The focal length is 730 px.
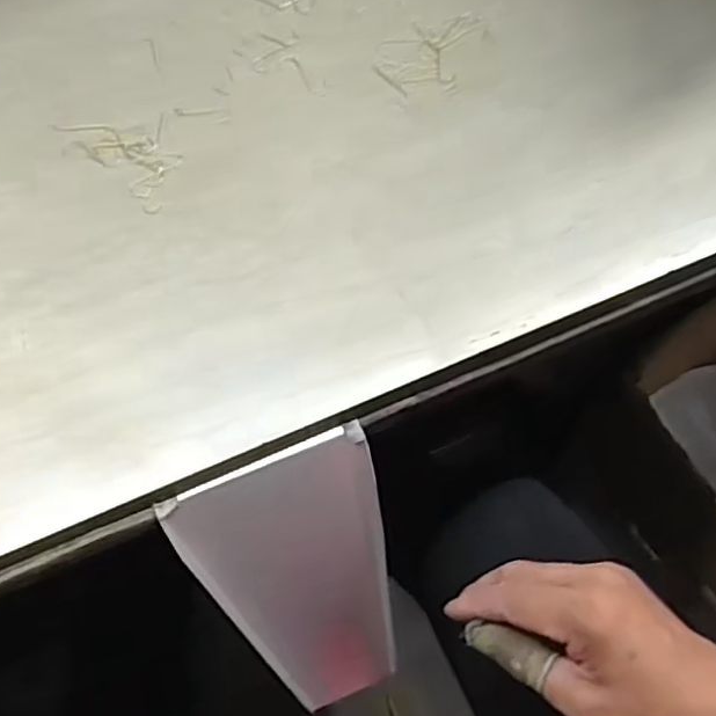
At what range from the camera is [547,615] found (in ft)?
1.10

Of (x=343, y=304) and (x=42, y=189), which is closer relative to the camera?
(x=343, y=304)

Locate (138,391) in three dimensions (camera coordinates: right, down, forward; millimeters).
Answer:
(-124, 19, 408)

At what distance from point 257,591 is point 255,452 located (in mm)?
81

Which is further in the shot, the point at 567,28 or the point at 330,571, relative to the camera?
the point at 567,28

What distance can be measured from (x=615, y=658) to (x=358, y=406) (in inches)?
6.87

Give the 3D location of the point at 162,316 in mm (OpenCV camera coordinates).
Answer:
(-115, -24, 427)

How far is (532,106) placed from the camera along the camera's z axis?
48.8 cm

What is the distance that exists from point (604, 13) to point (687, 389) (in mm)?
677

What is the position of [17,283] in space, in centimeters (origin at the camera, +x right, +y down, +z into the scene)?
(-20.9, -4.6, 44.3)

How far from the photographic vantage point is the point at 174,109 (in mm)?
501

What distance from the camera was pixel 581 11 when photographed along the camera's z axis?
0.53 m

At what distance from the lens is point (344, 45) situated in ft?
1.73

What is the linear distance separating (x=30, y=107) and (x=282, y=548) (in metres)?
0.35

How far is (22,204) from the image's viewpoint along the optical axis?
469 mm

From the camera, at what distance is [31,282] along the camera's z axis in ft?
1.45

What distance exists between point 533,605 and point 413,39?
39.2 centimetres

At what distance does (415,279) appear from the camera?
1.409 ft

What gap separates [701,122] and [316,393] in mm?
316

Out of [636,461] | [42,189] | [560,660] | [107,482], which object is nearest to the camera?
[560,660]

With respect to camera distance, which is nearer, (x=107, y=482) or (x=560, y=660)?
(x=560, y=660)

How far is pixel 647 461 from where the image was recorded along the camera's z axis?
76.1 cm

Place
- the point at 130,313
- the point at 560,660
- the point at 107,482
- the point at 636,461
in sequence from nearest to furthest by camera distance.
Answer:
the point at 560,660 → the point at 107,482 → the point at 130,313 → the point at 636,461
